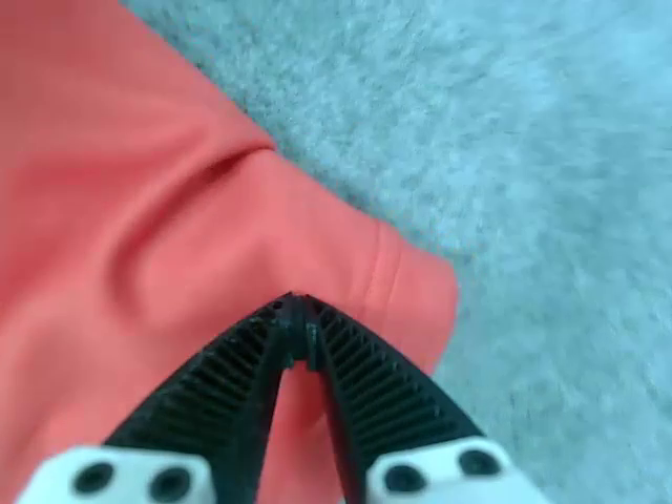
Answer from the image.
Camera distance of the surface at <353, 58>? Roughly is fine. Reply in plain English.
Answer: The range from the camera to the surface at <353, 58> is 0.14 m.
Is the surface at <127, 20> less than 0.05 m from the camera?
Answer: no
